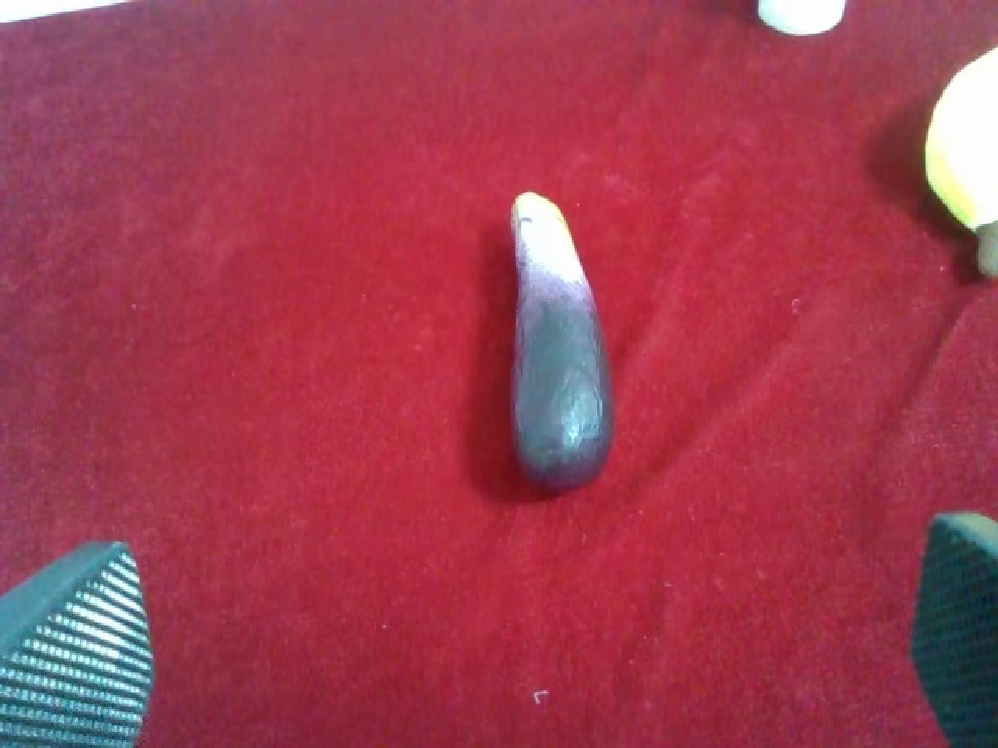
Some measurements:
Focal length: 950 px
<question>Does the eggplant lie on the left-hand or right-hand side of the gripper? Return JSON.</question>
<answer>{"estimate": "right"}</answer>
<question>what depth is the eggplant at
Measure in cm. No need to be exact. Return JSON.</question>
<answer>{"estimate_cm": 39}</answer>
